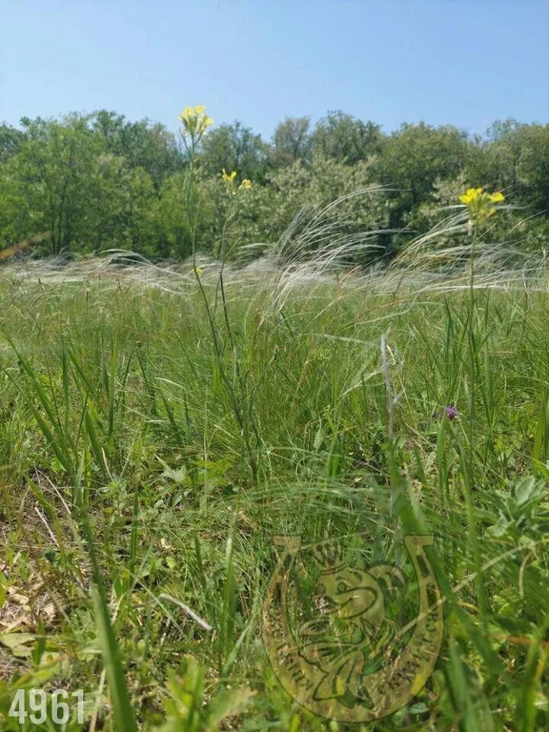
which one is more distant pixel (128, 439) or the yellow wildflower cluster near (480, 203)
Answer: pixel (128, 439)
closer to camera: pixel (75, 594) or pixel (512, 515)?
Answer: pixel (512, 515)
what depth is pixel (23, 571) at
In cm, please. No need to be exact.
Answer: 68 centimeters
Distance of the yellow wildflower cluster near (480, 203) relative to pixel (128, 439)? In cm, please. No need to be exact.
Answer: 48 centimeters
